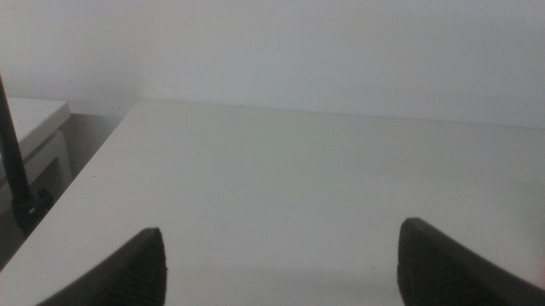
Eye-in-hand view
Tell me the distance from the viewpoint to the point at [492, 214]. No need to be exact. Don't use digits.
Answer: Forty-three centimetres.
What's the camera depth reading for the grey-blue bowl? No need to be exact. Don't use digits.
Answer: No grey-blue bowl visible.
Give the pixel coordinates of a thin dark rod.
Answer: [15, 161]
